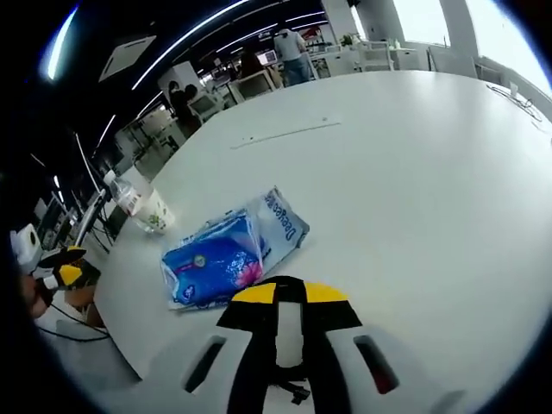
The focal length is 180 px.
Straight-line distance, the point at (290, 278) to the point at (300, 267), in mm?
Best guess: 16mm.
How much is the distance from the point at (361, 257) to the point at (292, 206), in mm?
Close to 114mm.
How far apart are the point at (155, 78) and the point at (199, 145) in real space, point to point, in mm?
My estimate is 5232mm.
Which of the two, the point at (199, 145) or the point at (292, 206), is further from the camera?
Farther: the point at (199, 145)
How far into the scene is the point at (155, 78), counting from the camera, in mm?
Depth: 3217mm.
